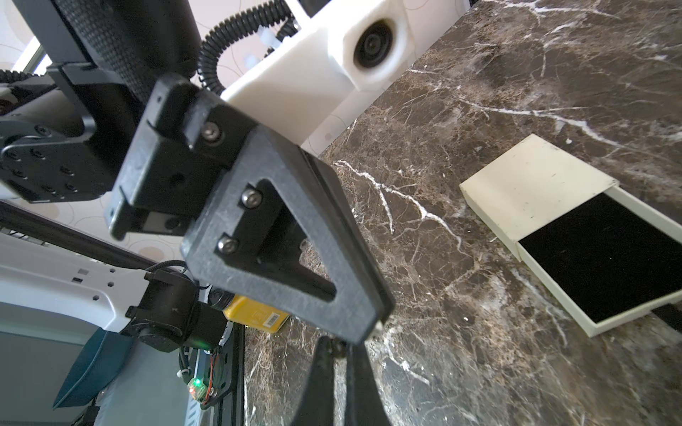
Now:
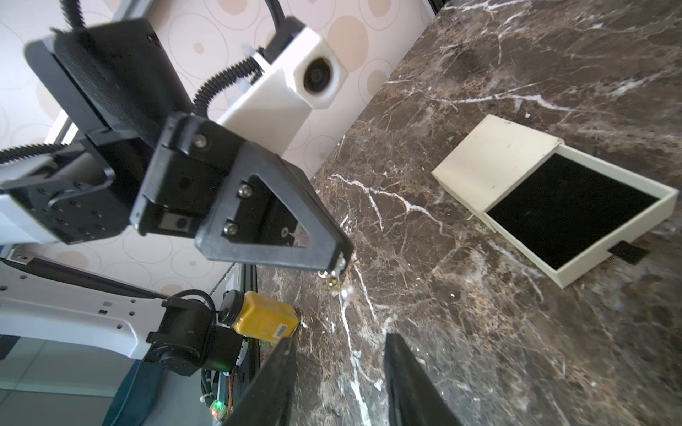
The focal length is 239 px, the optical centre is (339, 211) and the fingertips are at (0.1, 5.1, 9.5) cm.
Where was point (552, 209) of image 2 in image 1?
[591, 251]
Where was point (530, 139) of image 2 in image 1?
[580, 173]
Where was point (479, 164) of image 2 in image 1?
[517, 187]
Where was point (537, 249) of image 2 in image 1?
[572, 293]
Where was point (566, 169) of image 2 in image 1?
[613, 213]
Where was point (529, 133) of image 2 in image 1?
[580, 166]
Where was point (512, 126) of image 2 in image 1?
[559, 154]
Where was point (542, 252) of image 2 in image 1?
[578, 297]
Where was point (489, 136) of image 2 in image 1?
[531, 159]
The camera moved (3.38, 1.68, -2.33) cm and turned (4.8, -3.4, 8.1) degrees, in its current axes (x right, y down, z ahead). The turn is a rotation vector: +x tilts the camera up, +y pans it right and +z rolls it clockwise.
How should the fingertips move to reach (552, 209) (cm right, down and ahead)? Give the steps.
Same point in image 1: (591, 251)
Lens distortion: small
Corrected for the turn = (591, 251) rotated by (-4.8, 3.4, -8.1) degrees = (631, 235)
Parallax in x = 631 - 552 = 79 px
Pixels from centre = 631 - 339 = 292 px
Depth = (focal length * move right - pixels from centre * move ahead) / parallax = (239 * 3.38 - 292 * (-2.33)) / 79 = (807.82 - (-680.36)) / 79 = 1488.18 / 79 = 18.8 cm
Right of the camera = (x - centre x) * depth / focal length = (552 - 339) * 18.8 / 239 = 16.8 cm
Down from the camera = (y - centre y) * depth / focal length = (209 - 211) * 18.8 / 239 = -0.2 cm
From the fingertips = (right, down, depth) - fingertips = (16.8, -0.2, 18.8) - (0.1, 5.1, 9.5) = (16.7, -5.3, 9.3) cm
Is that point where the fingertips would close? no
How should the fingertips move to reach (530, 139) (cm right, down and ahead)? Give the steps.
Same point in image 1: (580, 173)
Lens distortion: small
Corrected for the turn = (580, 173) rotated by (-4.8, 3.4, -8.1) degrees = (599, 155)
Parallax in x = 599 - 530 = 69 px
Pixels from centre = 599 - 339 = 260 px
Depth = (focal length * move right - pixels from centre * move ahead) / parallax = (239 * 3.38 - 260 * (-2.33)) / 69 = (807.82 - (-605.8)) / 69 = 1413.62 / 69 = 20.5 cm
Right of the camera ~ 16.4 cm
Down from the camera ~ -5.8 cm
From the fingertips = (right, down, depth) - fingertips = (16.4, -5.8, 20.5) - (0.1, 5.1, 9.5) = (16.3, -10.9, 11.0) cm
Is that point where the fingertips would close? no
